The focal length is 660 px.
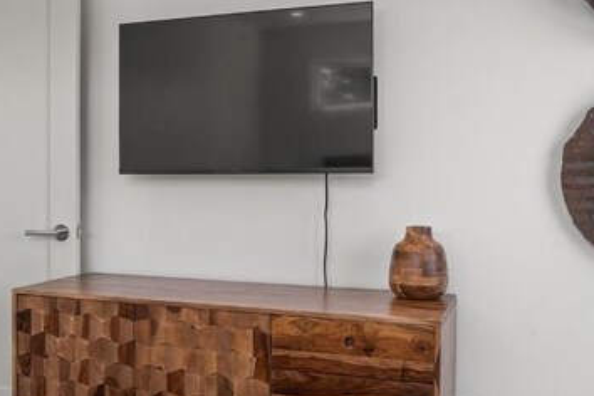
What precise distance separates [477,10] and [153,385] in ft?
5.28

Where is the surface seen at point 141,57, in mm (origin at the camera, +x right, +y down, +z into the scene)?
(-586, -529, 2465)

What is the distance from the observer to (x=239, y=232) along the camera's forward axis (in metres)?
2.47

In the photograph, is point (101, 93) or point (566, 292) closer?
point (566, 292)

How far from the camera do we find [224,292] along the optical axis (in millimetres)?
2197

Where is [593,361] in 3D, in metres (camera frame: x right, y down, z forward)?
(0.93, 0.51, 2.11)

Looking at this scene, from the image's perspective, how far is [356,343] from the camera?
1.87 metres

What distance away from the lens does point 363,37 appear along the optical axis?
2.16 metres

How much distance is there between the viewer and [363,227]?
2328mm

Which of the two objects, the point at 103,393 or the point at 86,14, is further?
the point at 86,14

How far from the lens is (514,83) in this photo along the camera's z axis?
216cm

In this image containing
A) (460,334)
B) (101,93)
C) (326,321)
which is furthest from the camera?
(101,93)

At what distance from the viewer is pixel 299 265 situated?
94.1 inches

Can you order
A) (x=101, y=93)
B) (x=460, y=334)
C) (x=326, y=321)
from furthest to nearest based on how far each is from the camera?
(x=101, y=93)
(x=460, y=334)
(x=326, y=321)

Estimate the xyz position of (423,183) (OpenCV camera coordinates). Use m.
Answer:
(0.43, -0.05, 2.27)

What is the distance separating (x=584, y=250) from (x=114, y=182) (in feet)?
5.74

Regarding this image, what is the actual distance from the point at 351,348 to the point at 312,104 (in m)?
0.83

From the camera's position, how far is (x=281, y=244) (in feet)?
7.93

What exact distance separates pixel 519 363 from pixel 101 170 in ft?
5.67

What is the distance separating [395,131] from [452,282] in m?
0.55

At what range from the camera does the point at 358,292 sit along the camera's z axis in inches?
88.0

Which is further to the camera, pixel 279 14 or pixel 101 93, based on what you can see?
pixel 101 93

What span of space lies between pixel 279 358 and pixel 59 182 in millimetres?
1216
